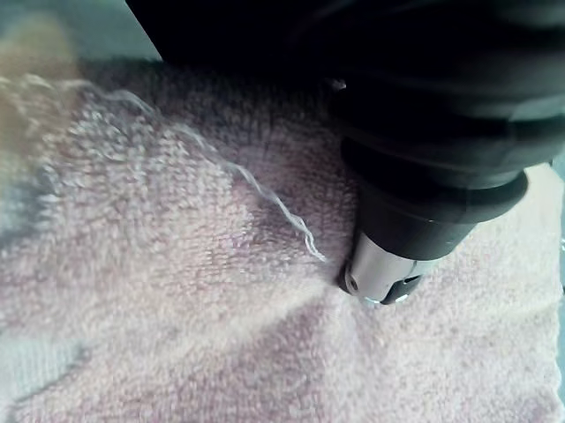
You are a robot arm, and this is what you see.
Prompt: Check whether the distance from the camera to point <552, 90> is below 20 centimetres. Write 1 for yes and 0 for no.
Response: 1

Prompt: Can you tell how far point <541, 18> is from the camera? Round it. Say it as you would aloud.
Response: Nine centimetres

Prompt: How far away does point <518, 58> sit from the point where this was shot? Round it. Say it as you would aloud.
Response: Ten centimetres

